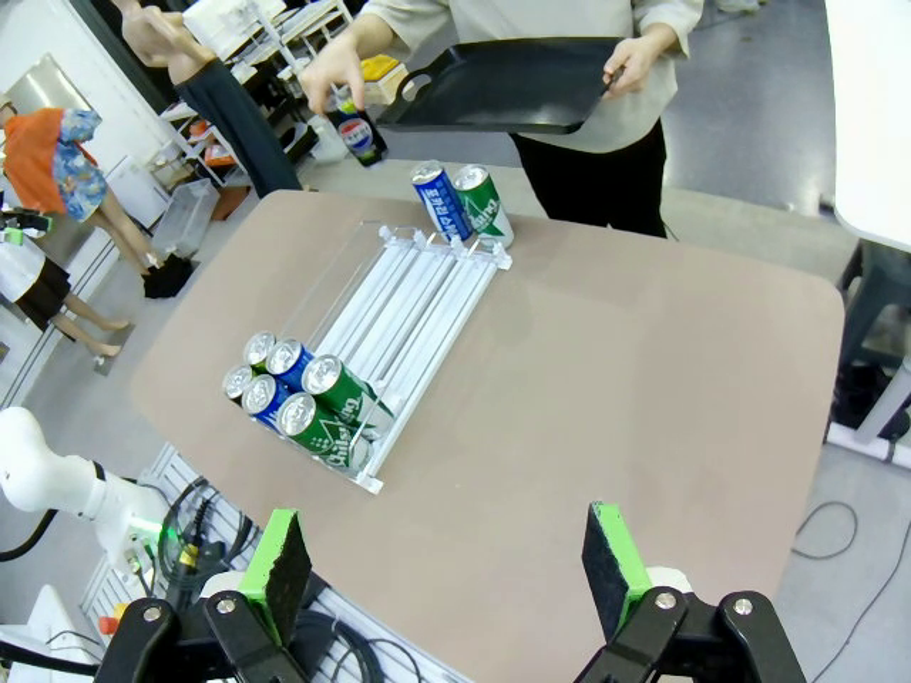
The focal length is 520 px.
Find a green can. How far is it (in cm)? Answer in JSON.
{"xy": [476, 188], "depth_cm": 66.6}
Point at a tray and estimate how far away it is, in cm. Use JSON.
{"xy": [527, 84], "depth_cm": 66.6}
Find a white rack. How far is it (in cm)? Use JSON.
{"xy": [403, 306], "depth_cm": 76.8}
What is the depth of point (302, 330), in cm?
83.8
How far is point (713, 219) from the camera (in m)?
1.736
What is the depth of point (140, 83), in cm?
319.0
